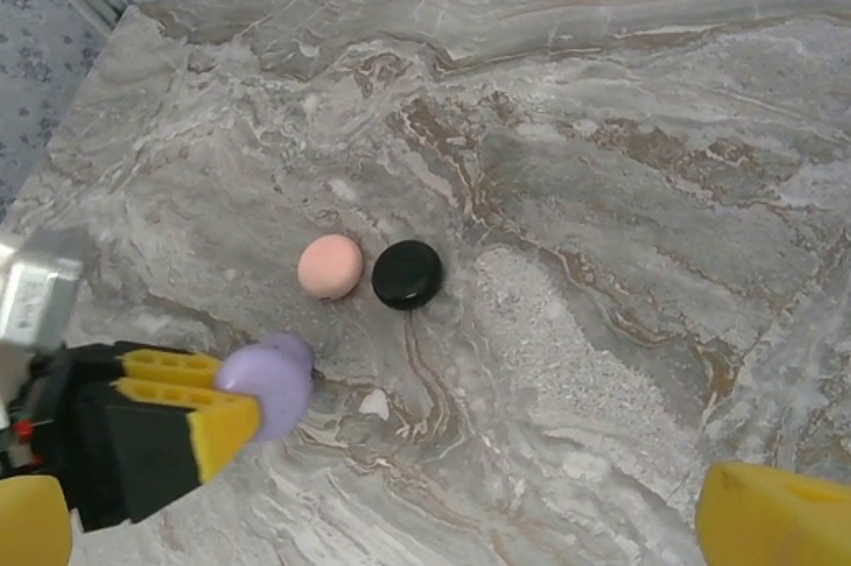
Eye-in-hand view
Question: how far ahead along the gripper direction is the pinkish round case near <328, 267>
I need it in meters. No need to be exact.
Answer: 0.34

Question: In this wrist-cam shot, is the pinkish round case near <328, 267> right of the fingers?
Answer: No.

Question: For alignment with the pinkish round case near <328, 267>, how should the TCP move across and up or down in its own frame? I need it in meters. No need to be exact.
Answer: left: 0.03 / down: 0.13

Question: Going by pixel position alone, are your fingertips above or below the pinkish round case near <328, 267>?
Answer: Below.

